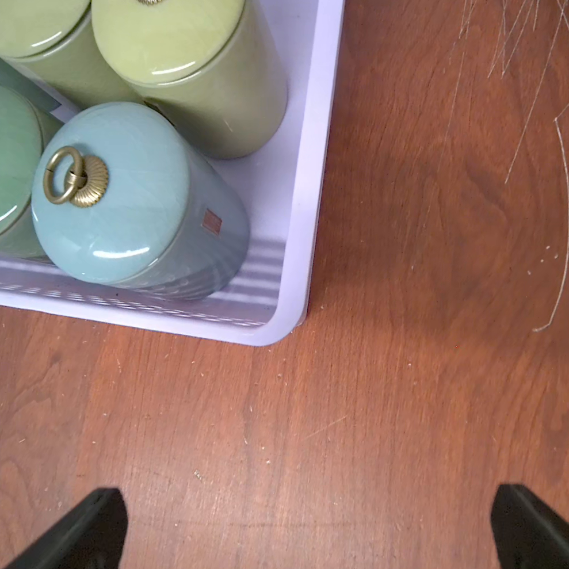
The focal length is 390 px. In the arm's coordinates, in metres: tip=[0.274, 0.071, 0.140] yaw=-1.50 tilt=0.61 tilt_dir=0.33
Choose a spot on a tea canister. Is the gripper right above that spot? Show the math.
Tea canister: pixel (181, 26)
Spot straight below the gripper: (353, 417)
Error right in the picture ≈ -0.067 m
Error up in the picture ≈ 0.165 m
Picture right, in the arm's axes = (cos(yaw), sin(yaw)) = (cos(-1.50), sin(-1.50)) = (0.071, -0.997)
Picture up, in the arm's axes = (-sin(yaw), cos(yaw)) = (0.997, 0.071)
Move = error right · picture right + error up · picture up = -0.067 · (0.071, -0.997) + 0.165 · (0.997, 0.071) = (0.160, 0.079) m
Goal = tip + move = (0.274, 0.071) + (0.160, 0.079) = (0.434, 0.150) m
Length of the move = √(0.160² + 0.079²) = 0.178 m
Lined up (within 0.02 m)? 0.178 ≥ 0.02, so no
